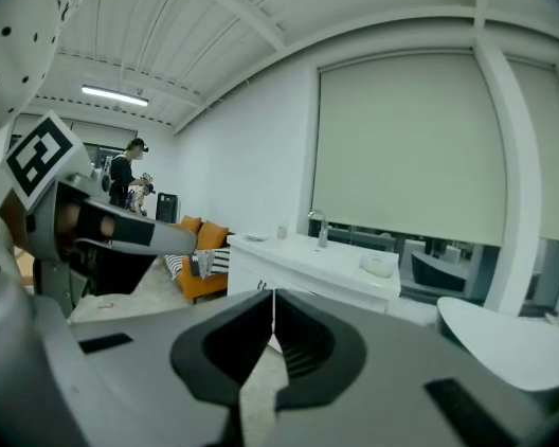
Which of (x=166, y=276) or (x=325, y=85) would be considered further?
(x=166, y=276)

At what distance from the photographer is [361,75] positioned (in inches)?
36.37

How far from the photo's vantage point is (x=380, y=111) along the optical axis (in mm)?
903

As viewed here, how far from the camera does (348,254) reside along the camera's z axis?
3.117 feet

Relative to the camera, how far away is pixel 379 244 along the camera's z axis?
1460 millimetres

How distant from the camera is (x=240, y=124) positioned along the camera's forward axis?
1.608 metres

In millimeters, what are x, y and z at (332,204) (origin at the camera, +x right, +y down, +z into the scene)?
(426, -144, 1225)

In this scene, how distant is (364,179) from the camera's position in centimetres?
105.3

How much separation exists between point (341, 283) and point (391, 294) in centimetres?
18.5

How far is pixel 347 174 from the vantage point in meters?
1.126

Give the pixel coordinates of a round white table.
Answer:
(514, 343)

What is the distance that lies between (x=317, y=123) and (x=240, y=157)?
863mm

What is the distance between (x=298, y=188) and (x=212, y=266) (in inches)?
36.67

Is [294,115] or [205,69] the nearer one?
[294,115]

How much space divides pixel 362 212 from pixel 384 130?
62.4 centimetres

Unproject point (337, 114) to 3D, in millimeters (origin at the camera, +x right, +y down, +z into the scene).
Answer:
(487, -899, 1115)

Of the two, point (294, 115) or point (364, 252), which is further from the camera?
point (294, 115)

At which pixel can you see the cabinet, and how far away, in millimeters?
(302,268), 684 millimeters

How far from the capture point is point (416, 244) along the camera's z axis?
136.0 cm
